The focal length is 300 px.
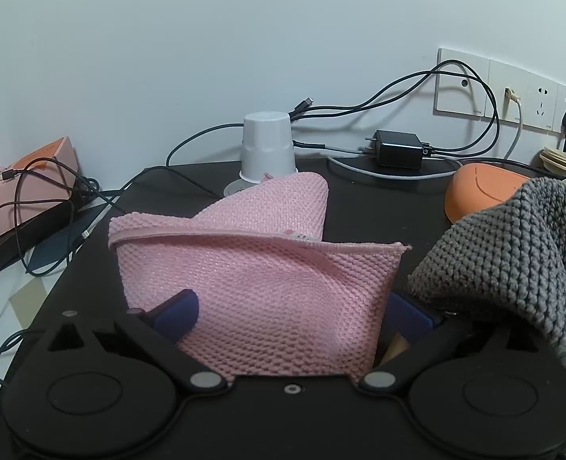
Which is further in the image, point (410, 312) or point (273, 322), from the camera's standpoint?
point (273, 322)

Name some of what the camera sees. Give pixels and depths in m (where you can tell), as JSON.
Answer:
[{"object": "pink box", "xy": [26, 186]}, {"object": "black charger", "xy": [399, 149], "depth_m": 0.322}, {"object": "grey knitted cloth", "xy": [531, 250], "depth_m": 0.068}, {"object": "upturned white cup", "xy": [268, 147], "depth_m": 0.295}, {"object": "black table", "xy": [372, 202], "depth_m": 0.282}, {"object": "wall sockets", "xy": [518, 89], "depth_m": 0.305}]

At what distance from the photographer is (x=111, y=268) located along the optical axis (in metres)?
0.21

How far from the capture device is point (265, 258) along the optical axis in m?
0.17

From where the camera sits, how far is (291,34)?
1.003 ft

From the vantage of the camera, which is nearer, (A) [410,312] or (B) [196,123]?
(A) [410,312]

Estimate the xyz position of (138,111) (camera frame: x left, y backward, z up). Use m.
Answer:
(0.204, -0.358, 0.164)

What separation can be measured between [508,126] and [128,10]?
0.58 metres

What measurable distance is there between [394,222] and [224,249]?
0.516ft

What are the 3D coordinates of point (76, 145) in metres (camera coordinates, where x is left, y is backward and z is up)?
(0.334, -0.381, 0.132)

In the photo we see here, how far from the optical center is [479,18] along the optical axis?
0.859 feet

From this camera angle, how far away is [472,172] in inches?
10.00

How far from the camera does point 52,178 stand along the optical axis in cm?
28.4

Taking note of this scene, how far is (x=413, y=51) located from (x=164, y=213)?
14.01 inches

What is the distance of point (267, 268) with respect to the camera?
167 mm

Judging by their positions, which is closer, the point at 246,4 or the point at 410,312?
the point at 410,312

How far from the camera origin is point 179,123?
0.37m

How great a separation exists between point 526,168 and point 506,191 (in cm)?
22.3
